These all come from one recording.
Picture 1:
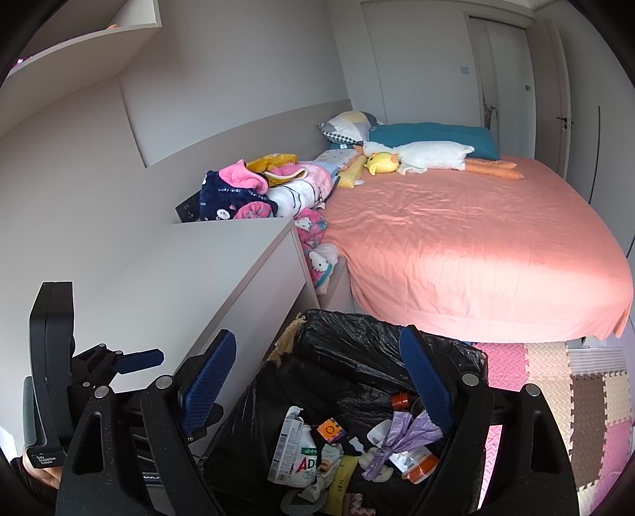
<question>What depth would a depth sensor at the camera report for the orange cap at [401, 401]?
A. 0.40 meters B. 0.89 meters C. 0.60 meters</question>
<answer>A</answer>
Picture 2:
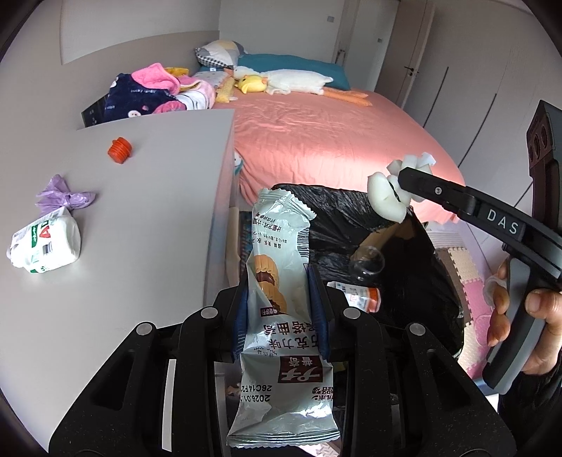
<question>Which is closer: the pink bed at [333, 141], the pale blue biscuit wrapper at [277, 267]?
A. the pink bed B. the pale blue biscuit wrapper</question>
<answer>B</answer>
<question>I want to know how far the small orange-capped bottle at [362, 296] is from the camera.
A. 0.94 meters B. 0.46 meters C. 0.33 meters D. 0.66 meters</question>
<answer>B</answer>
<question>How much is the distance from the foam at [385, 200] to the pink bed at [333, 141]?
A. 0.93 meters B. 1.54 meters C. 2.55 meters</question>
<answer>A</answer>
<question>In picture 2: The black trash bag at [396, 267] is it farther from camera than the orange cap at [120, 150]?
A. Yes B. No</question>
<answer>A</answer>
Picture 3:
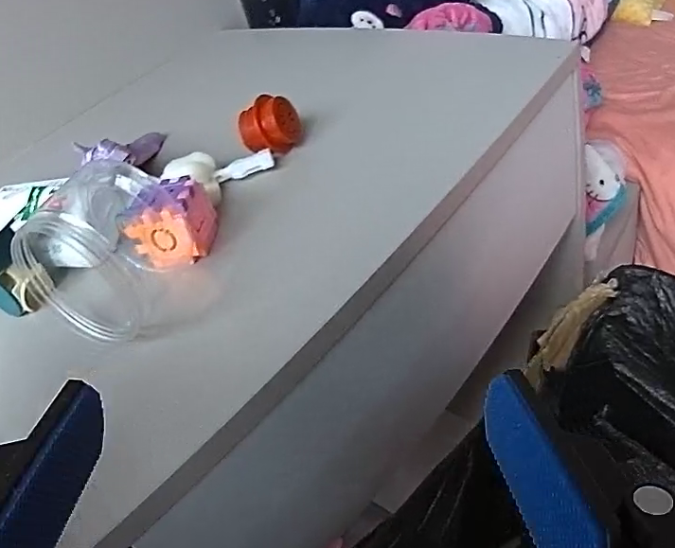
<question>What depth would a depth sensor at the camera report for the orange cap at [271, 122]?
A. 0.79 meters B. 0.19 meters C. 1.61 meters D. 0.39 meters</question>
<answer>D</answer>
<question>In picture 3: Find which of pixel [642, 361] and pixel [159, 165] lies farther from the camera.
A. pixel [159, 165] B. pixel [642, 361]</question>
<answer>A</answer>
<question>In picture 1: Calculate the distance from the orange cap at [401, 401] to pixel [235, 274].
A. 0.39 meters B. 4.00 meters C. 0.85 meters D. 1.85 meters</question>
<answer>A</answer>
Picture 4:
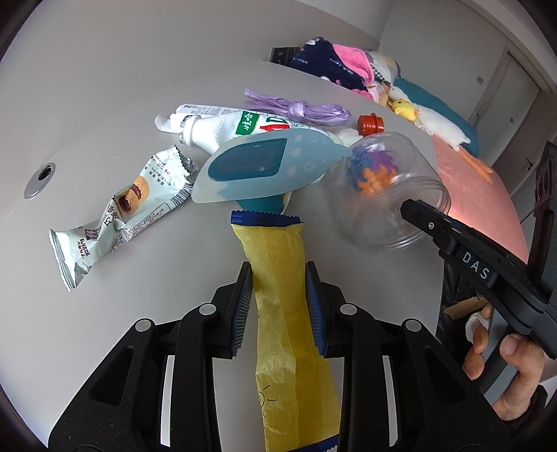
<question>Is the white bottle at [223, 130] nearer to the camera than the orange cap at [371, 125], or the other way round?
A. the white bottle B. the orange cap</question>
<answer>A</answer>
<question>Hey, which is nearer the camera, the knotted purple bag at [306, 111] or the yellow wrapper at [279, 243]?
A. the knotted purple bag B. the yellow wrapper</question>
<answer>B</answer>
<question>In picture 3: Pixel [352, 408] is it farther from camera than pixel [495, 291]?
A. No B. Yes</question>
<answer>A</answer>
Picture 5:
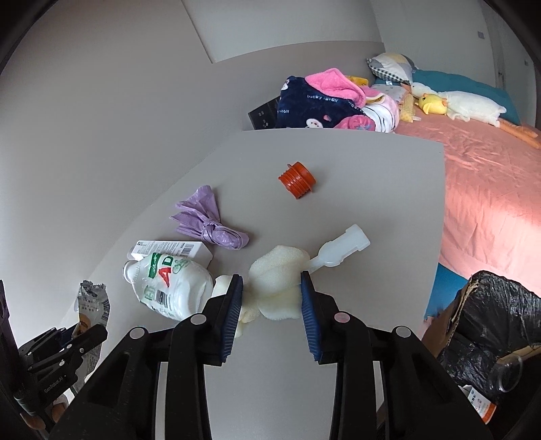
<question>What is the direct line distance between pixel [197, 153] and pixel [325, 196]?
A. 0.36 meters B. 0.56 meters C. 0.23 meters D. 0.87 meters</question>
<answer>A</answer>
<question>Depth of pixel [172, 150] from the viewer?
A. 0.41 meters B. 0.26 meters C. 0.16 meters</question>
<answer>A</answer>
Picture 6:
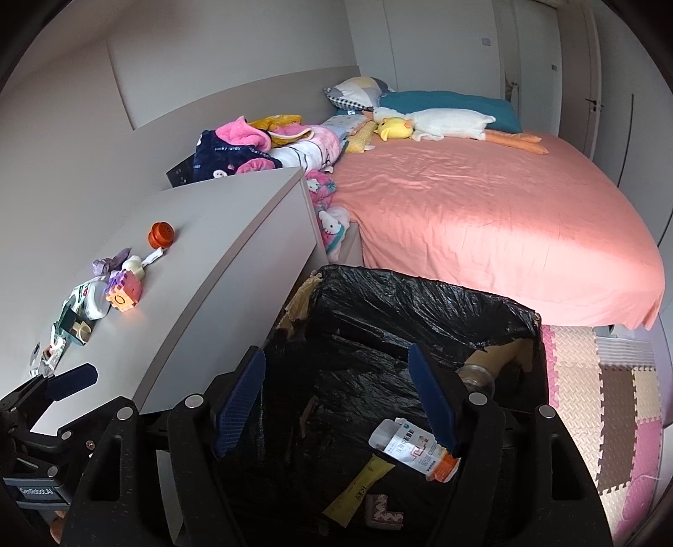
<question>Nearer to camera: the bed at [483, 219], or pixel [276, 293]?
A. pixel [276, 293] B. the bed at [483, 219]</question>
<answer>A</answer>
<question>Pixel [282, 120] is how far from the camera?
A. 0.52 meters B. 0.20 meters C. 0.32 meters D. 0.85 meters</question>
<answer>D</answer>
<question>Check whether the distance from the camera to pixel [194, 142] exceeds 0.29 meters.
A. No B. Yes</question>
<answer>B</answer>
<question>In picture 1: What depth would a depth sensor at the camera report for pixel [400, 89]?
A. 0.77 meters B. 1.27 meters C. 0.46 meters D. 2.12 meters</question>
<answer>D</answer>
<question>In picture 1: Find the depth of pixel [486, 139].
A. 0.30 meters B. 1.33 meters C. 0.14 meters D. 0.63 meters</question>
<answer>B</answer>
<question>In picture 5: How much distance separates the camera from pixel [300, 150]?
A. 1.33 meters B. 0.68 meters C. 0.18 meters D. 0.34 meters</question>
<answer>D</answer>
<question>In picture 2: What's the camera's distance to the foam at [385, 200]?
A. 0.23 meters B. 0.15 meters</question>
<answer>B</answer>
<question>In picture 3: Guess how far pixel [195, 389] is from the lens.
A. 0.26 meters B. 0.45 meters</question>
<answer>A</answer>
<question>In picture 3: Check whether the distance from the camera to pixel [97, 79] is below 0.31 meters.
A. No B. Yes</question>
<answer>A</answer>
